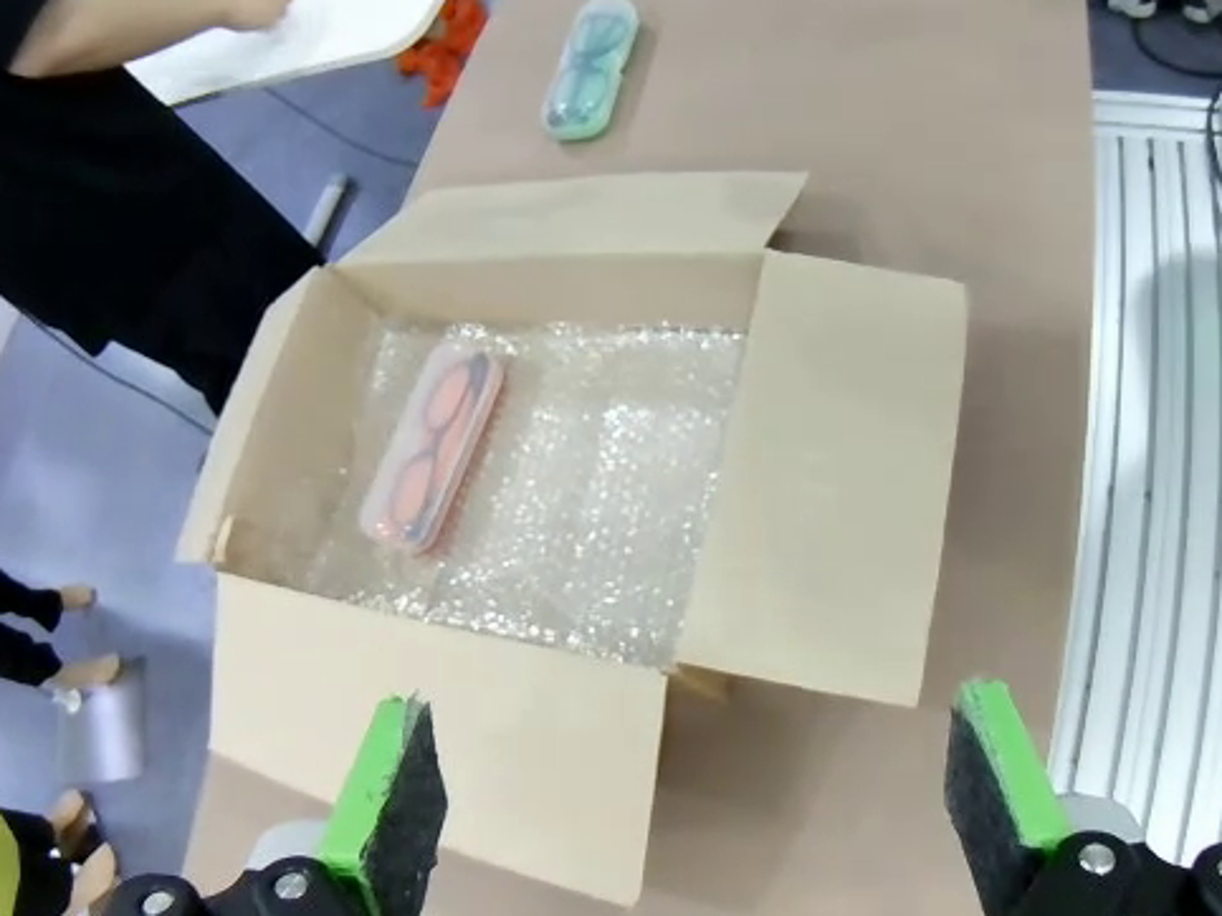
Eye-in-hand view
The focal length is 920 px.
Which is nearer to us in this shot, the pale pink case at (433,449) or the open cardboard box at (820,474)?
Closer: the open cardboard box
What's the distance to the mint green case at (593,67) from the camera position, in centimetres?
It's roughly 76.6 cm from the lens.
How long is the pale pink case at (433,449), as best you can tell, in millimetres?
Roughly 156 mm at its longest.
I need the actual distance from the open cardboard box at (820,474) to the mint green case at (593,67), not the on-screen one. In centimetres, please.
Best guess: 48.8 cm.
